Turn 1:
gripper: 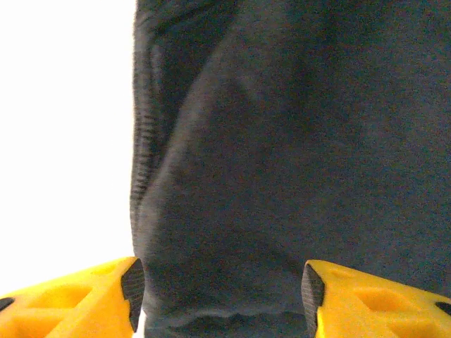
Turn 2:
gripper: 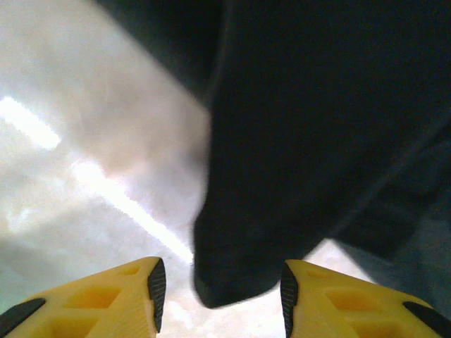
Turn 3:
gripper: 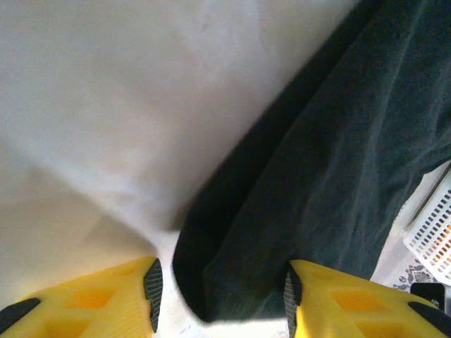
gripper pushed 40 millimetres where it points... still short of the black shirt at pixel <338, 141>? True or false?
False.

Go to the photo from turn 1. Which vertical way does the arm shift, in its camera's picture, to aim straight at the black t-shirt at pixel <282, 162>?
up

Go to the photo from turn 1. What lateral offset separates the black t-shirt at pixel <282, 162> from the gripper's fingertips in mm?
right by 29

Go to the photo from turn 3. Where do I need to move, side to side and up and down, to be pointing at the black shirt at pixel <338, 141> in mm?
right by 40, up by 39

